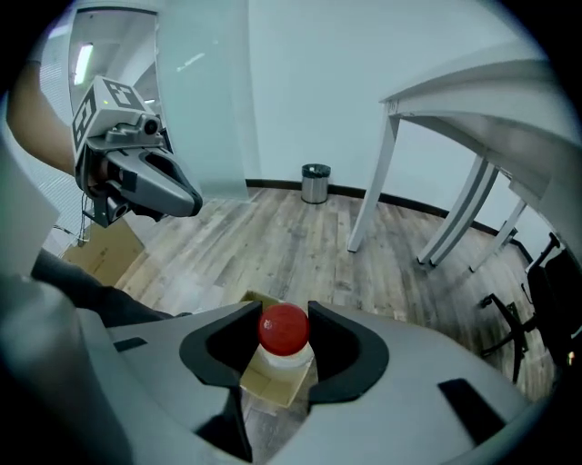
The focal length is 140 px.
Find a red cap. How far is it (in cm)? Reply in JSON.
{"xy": [284, 330], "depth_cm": 8.7}
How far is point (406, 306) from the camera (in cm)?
50.0
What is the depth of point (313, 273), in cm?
68.1
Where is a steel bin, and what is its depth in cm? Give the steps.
Location: (316, 184)
Edges: (301, 183), (327, 184)
Span in pixels = √((327 − 301)² + (184 − 183)²) = 26 px
True span ≈ 21.7 cm
Depth = focal length × true span / span in pixels = 140 × 21.7 / 26 = 116.8 cm
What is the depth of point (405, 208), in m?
1.11
